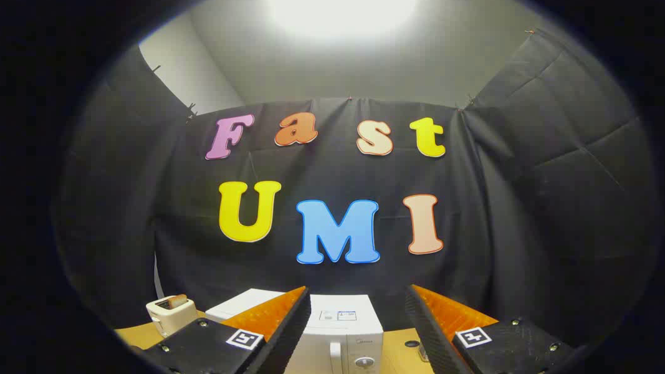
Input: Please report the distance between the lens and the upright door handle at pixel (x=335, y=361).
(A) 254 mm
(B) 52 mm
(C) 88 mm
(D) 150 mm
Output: (A) 254 mm
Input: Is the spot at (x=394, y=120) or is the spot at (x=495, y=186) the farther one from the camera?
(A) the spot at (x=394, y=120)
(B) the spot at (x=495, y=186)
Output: (A) the spot at (x=394, y=120)
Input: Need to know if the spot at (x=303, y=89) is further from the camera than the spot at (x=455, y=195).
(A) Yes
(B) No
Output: (A) Yes
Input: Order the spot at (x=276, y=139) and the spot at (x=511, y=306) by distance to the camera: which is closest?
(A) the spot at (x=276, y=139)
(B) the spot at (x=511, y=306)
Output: (B) the spot at (x=511, y=306)
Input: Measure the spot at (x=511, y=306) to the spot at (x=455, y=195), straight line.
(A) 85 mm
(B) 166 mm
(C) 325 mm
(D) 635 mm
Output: (D) 635 mm
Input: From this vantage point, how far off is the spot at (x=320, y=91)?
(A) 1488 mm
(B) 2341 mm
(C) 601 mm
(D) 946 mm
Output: (B) 2341 mm
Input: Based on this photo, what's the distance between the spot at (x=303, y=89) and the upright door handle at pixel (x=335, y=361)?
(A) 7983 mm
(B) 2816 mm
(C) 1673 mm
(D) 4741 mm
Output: (B) 2816 mm
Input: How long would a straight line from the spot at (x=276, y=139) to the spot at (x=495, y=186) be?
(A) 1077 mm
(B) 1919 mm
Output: (A) 1077 mm
